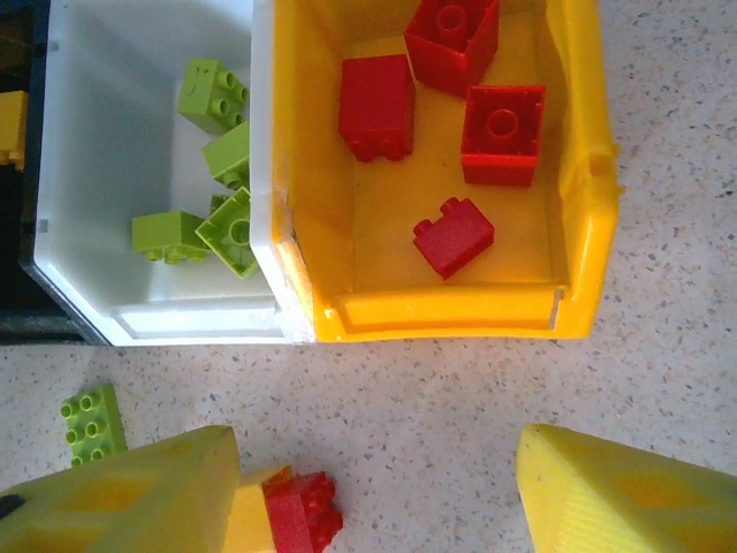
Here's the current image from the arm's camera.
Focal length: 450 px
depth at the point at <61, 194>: 20.9cm.
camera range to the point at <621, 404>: 20.6cm.
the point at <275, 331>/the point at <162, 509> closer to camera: The point at <162, 509>.
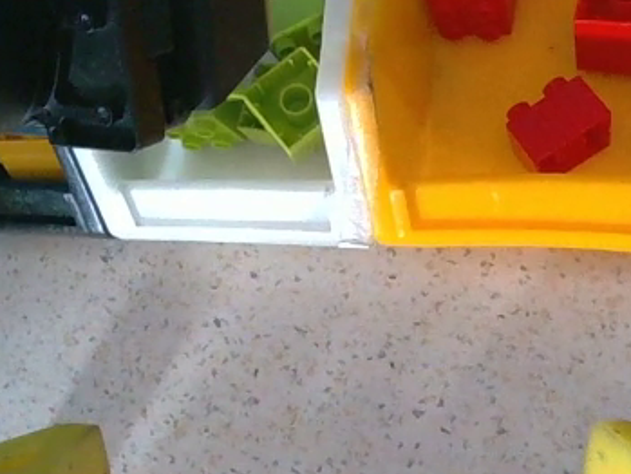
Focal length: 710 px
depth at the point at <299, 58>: 27.8cm.
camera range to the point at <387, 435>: 27.9cm.
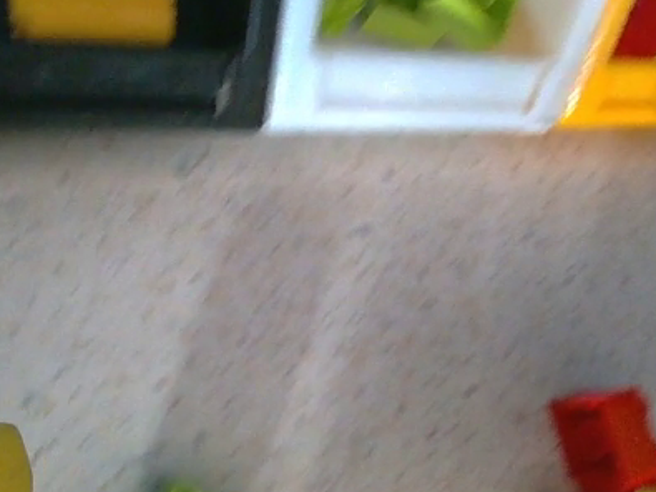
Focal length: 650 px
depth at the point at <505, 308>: 26.5cm.
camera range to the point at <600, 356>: 27.6cm.
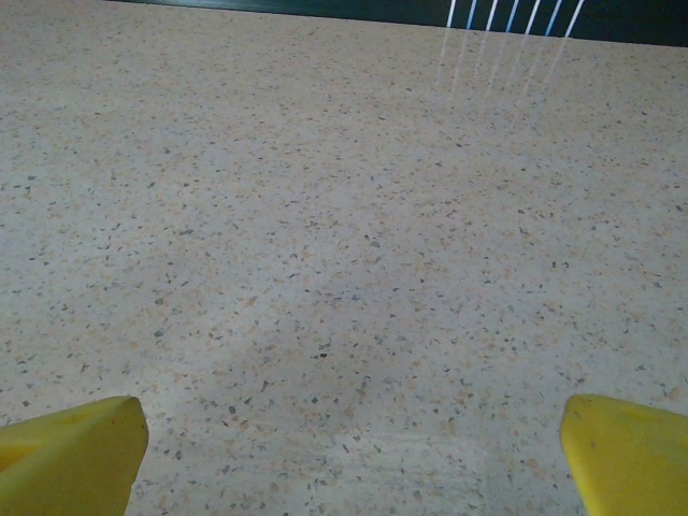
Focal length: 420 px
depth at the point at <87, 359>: 17.9cm.
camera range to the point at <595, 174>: 26.8cm.
